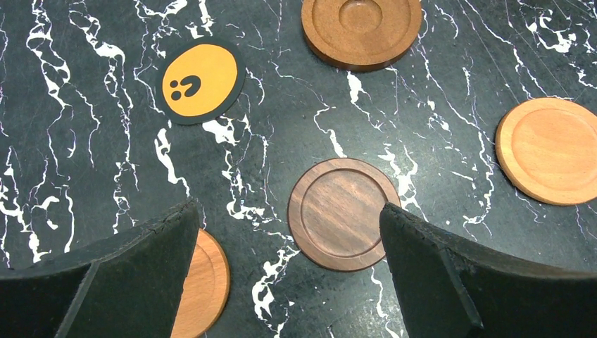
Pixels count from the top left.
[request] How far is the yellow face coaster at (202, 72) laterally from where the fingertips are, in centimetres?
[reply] left by 8.2 centimetres
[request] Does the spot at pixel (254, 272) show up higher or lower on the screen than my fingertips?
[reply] lower
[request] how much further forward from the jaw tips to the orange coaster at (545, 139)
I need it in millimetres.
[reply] 95 millimetres
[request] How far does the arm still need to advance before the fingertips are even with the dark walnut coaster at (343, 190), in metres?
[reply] 0.063 metres
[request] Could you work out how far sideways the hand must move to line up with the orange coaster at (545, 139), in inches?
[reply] right by 8.2 inches
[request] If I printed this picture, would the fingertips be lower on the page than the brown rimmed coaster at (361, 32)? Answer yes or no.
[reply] yes
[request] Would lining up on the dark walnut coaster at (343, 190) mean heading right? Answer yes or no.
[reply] yes
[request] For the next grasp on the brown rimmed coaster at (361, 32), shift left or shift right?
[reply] right
